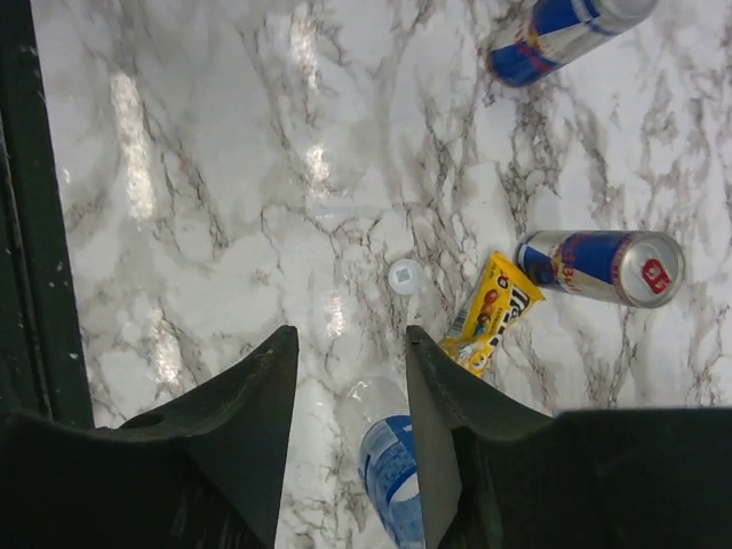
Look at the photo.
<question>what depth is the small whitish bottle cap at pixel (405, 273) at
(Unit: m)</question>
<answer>0.397 meters.</answer>
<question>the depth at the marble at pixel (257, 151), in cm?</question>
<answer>36.1 centimeters.</answer>
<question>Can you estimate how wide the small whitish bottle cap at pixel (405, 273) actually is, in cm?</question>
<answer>3.0 centimeters.</answer>
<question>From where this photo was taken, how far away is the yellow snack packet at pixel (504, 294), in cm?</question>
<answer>38.8 centimeters.</answer>
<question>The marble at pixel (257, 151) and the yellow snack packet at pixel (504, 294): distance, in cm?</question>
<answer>23.9 centimeters.</answer>
